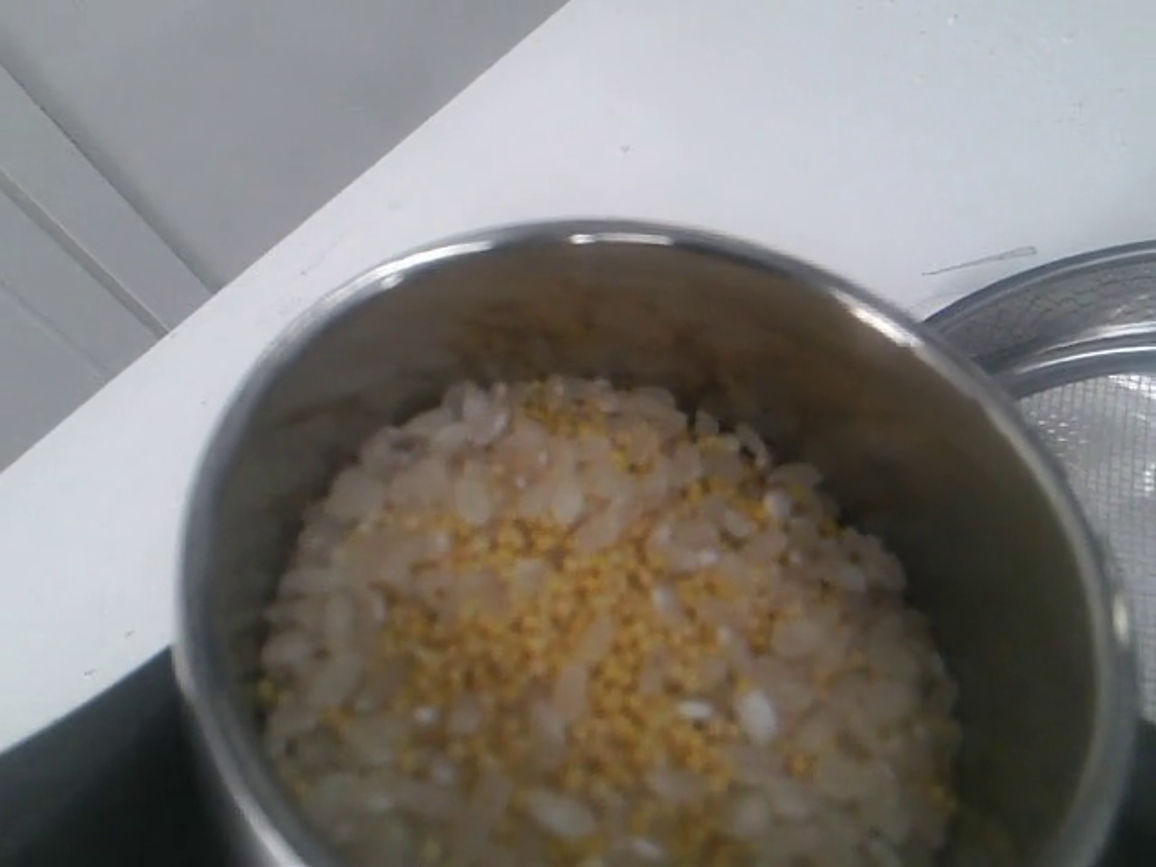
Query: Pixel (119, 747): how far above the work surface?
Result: Its height is 19.3 centimetres.
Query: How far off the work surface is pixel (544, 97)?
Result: Its height is 0.0 centimetres.
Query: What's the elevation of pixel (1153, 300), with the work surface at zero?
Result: Its height is 2.9 centimetres.
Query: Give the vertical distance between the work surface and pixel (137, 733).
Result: Its height is 19.1 centimetres.
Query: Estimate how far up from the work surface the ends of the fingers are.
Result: The tips are 13.8 centimetres up.
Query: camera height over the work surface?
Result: The camera is at 25.0 centimetres.
